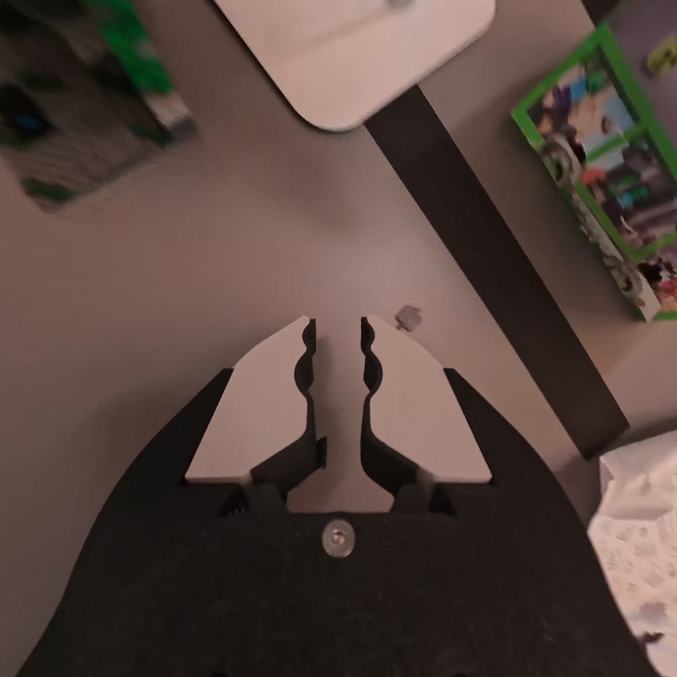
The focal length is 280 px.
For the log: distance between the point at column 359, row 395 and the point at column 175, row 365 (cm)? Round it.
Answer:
12 cm
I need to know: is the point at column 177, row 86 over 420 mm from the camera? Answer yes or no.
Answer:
no
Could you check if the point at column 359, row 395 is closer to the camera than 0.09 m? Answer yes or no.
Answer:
no
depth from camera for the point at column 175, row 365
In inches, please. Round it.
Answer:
7 in
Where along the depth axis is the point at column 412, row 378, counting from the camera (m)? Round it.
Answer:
0.09 m
